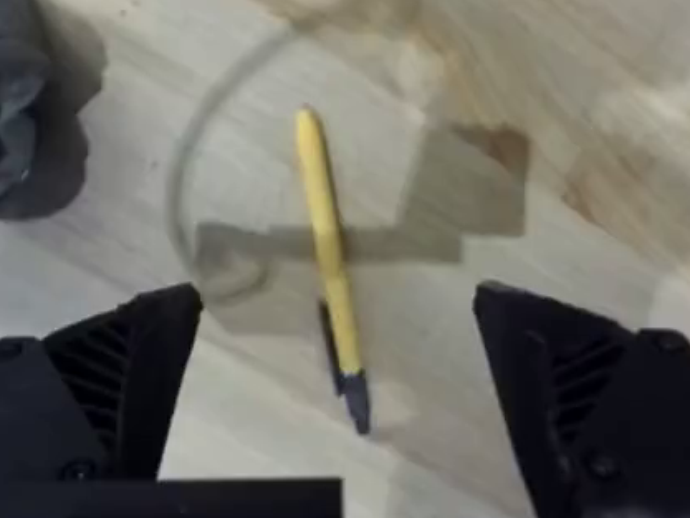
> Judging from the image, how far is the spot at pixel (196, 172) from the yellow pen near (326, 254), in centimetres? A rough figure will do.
6 centimetres
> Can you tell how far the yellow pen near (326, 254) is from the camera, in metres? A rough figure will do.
0.25 metres
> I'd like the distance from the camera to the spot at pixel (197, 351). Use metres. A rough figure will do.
0.28 metres
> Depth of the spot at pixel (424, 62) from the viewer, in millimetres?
228 millimetres
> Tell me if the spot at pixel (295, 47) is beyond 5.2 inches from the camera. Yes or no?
yes
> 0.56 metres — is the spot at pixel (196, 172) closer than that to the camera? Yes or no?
yes
